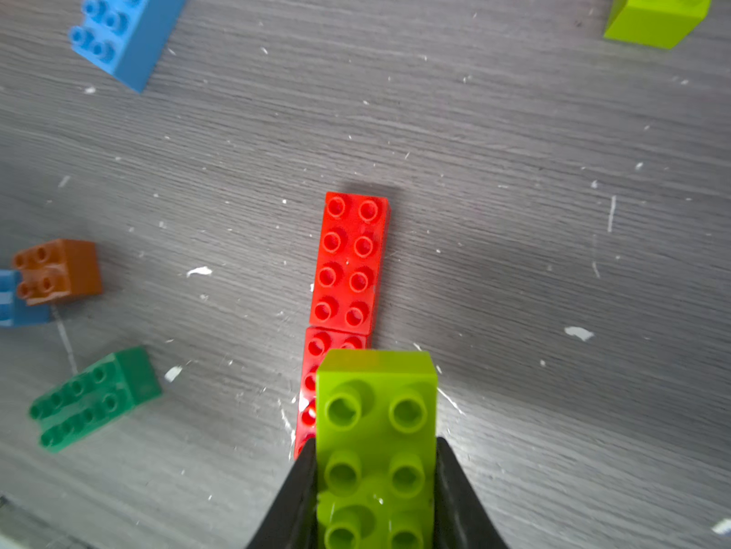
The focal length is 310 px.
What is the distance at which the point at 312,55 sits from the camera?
0.177 meters

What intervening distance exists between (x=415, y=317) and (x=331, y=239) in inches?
2.31

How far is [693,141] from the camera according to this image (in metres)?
0.138

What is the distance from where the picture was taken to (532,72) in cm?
15.3

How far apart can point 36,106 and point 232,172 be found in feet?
0.503

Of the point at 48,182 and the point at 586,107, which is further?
the point at 48,182

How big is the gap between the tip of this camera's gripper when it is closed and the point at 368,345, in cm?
6.3

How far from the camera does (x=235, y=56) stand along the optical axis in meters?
0.187

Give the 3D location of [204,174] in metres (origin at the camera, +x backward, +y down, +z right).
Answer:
(-0.190, -0.056, -0.097)

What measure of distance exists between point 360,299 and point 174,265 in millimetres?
124

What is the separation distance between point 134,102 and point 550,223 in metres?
0.256

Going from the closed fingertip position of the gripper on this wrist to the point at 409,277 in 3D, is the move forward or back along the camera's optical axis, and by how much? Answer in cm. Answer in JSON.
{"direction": "forward", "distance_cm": 7.0}

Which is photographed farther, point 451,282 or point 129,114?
point 129,114

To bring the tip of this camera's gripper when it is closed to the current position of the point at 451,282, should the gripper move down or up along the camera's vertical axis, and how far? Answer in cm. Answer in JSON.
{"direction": "up", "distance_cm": 4.7}

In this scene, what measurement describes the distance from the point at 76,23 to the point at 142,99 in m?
0.072

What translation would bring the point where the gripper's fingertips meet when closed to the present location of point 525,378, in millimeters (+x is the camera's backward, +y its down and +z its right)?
(-58, -2, 77)

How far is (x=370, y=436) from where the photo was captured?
0.231 ft

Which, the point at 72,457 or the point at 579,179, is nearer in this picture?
the point at 579,179

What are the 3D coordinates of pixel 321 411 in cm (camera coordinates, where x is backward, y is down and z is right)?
(-7.1, 2.9, -1.0)

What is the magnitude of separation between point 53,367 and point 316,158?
0.712 ft

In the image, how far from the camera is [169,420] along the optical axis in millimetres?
193

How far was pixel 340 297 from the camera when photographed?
0.494 ft

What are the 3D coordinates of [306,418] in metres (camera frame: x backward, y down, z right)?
(-0.154, 0.067, -0.029)

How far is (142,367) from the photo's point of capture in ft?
0.625

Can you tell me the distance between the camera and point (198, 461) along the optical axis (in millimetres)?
189
